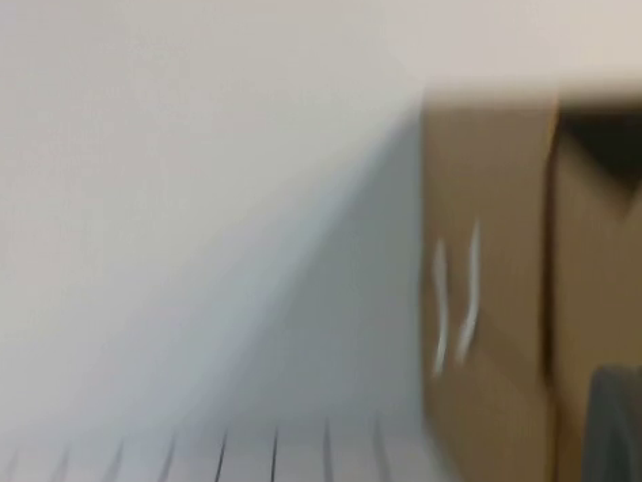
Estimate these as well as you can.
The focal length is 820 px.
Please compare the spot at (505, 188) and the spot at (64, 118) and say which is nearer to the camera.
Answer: The spot at (505, 188).
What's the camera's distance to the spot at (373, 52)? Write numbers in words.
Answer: Seventy-three centimetres.
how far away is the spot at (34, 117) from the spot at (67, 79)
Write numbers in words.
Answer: Four centimetres.
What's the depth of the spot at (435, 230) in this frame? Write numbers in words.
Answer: Sixty-eight centimetres.
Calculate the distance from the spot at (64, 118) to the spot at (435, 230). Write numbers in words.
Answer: Thirty-three centimetres.
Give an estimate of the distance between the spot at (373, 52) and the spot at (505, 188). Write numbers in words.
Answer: Twenty-nine centimetres.
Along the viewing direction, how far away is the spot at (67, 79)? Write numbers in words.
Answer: Seventy-two centimetres.
